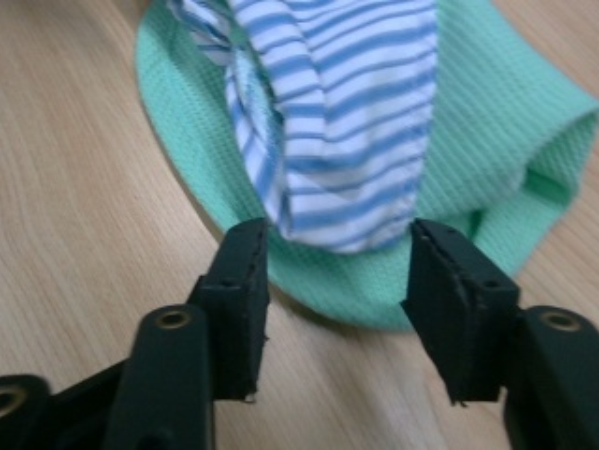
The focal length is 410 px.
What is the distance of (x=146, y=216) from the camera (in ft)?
0.43

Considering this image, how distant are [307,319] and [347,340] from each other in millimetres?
13

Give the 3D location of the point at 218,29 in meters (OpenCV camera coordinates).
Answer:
(-0.026, -0.063, 0.130)

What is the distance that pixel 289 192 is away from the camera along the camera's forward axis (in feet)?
0.36

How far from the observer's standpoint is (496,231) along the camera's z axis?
138 millimetres

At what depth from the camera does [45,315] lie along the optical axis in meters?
0.12

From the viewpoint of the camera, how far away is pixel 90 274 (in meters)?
0.12

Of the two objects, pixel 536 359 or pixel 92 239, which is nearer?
pixel 536 359

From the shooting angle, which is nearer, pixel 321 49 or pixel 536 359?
pixel 536 359

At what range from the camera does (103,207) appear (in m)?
0.13

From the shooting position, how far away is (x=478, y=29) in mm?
127

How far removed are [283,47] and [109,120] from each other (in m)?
0.07

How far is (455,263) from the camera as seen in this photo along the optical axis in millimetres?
78

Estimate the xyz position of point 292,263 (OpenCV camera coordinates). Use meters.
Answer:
(-0.002, 0.012, 0.125)

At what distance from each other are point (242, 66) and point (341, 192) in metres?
0.05

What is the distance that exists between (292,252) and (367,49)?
6.2 cm

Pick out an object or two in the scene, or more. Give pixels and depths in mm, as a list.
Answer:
- green cloth (487, 120): 124 mm

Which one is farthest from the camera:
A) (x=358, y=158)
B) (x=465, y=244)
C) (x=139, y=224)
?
(x=139, y=224)
